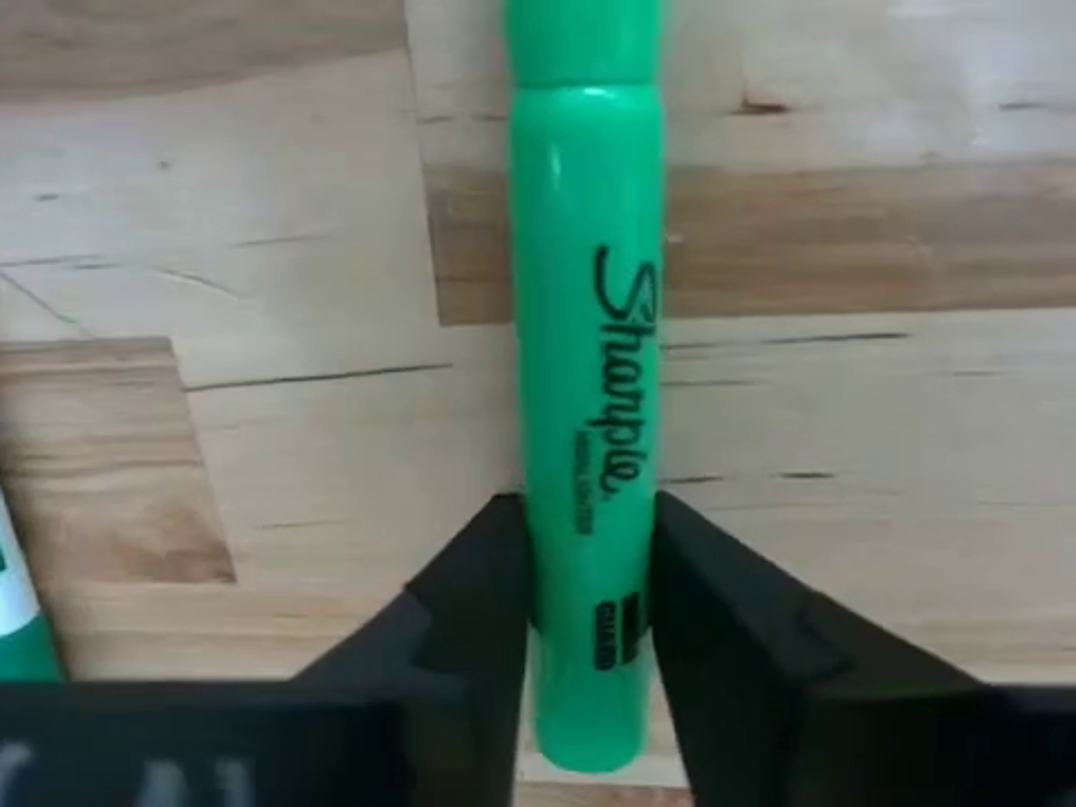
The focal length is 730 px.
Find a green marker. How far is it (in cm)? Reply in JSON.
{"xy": [586, 335], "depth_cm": 7.3}
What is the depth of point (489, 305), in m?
0.084
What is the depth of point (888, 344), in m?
0.078
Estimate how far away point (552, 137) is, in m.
0.067
